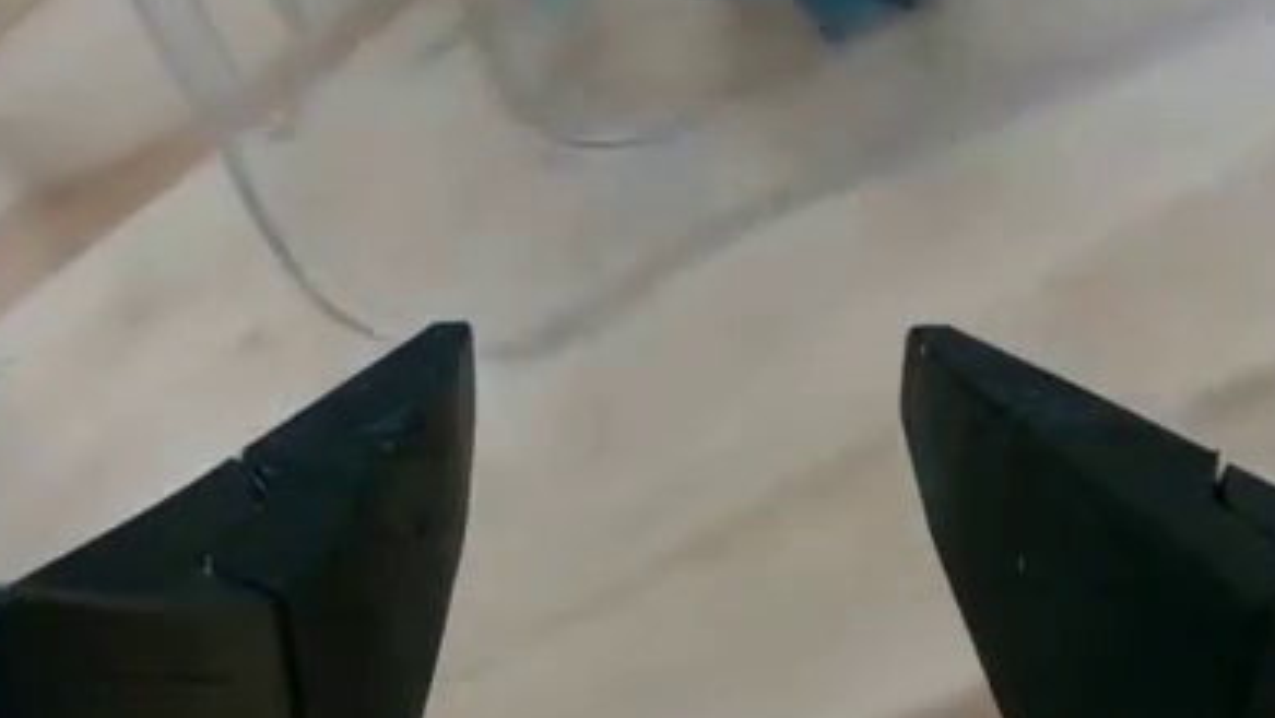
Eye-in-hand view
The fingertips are 14.8 centimeters off the table.
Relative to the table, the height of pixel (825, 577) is 0.0 centimeters.
